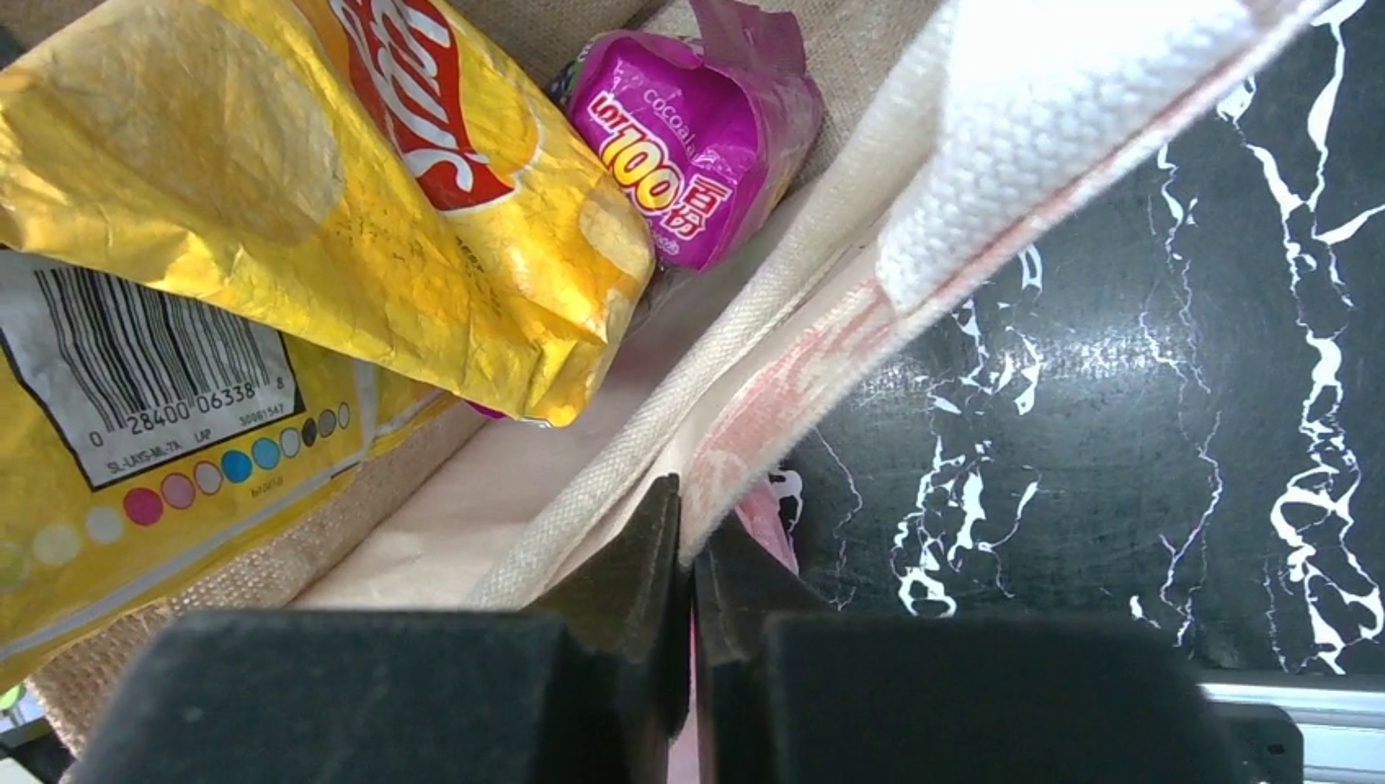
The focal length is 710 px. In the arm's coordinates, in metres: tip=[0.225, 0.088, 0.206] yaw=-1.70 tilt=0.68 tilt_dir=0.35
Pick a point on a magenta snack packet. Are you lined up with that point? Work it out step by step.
Magenta snack packet: at (694, 113)
Where the gripper would land if lowered vertically: (832, 331)
Gap right in the image: about -0.023 m
Gap up in the image: about 0.083 m
Image right, in the arm's axes = (cos(yaw), sin(yaw)) = (cos(-1.70), sin(-1.70)) = (-0.129, -0.992)
Image up, in the arm's axes = (-sin(yaw), cos(yaw)) = (0.992, -0.129)
Move = gap right * image right + gap up * image up = -0.023 * (-0.129, -0.992) + 0.083 * (0.992, -0.129) = (0.085, 0.012) m
Goal = tip + move = (0.225, 0.088) + (0.085, 0.012) = (0.310, 0.100) m
Distance to move = sqrt(0.085^2 + 0.012^2) = 0.086 m
Lined up (within 0.02 m)? 0.086 >= 0.02, so no
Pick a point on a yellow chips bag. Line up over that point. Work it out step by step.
Yellow chips bag: at (301, 159)
Where the gripper would land if lowered vertically: (832, 331)
Gap right in the image: about -0.058 m
Gap up in the image: about 0.066 m
Image right, in the arm's axes = (cos(yaw), sin(yaw)) = (cos(-1.70), sin(-1.70)) = (-0.129, -0.992)
Image up, in the arm's axes = (-sin(yaw), cos(yaw)) = (0.992, -0.129)
Move = gap right * image right + gap up * image up = -0.058 * (-0.129, -0.992) + 0.066 * (0.992, -0.129) = (0.073, 0.049) m
Goal = tip + move = (0.225, 0.088) + (0.073, 0.049) = (0.298, 0.137) m
Distance to move = sqrt(0.073^2 + 0.049^2) = 0.088 m
Already lined up (within 0.02 m)? 0.088 >= 0.02, so no
